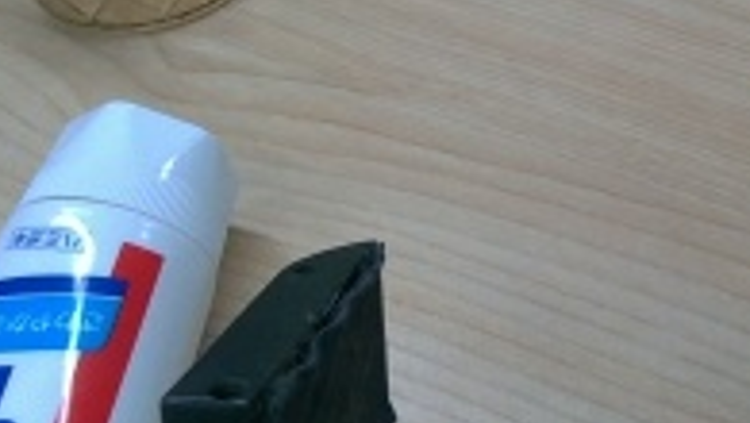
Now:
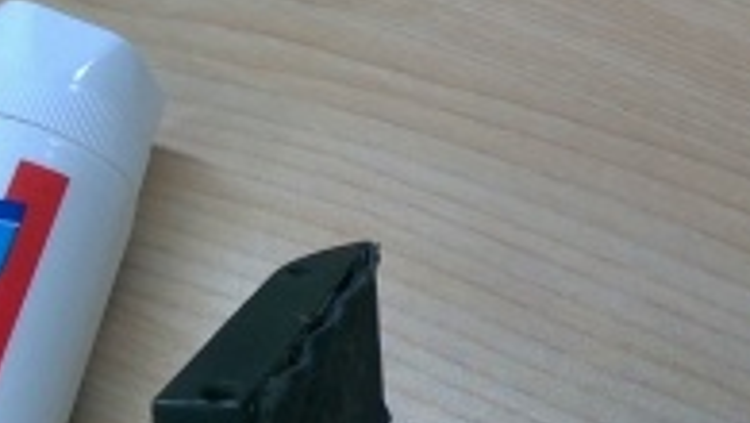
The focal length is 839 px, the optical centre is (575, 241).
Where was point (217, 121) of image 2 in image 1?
[283, 201]
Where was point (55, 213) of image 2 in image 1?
[152, 289]
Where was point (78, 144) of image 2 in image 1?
[170, 226]
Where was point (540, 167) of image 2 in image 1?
[578, 236]
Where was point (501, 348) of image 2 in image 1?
[549, 404]
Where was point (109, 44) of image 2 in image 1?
[195, 136]
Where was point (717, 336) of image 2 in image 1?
[748, 389]
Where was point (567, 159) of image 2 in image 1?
[603, 228]
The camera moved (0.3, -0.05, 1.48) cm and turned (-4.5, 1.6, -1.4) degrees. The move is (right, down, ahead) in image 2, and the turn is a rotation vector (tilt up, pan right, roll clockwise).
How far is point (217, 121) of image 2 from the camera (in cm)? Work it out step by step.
In image 1: (283, 201)
Lens distortion: small
Without the rotation = (283, 201) rotated by (4.5, -1.6, 1.4) degrees = (256, 126)
Shift in x = 256 - 217 = 39 px
Pixels from centre = 256 - 575 = -319 px
Depth = (focal length * move right - pixels from centre * move ahead) / shift = (839 * 0.3 - (-319) * 1.48) / 39 = (251.7 - (-472.12)) / 39 = 723.82 / 39 = 18.6 cm
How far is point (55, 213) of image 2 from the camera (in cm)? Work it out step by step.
In image 1: (152, 289)
Lens distortion: small
Without the rotation = (152, 289) rotated by (4.5, -1.6, 1.4) degrees = (122, 212)
Shift in x = 122 - 55 = 67 px
Pixels from centre = 122 - 575 = -453 px
Depth = (focal length * move right - pixels from centre * move ahead) / shift = (839 * 0.3 - (-453) * 1.48) / 67 = (251.7 - (-670.44)) / 67 = 922.14 / 67 = 13.8 cm
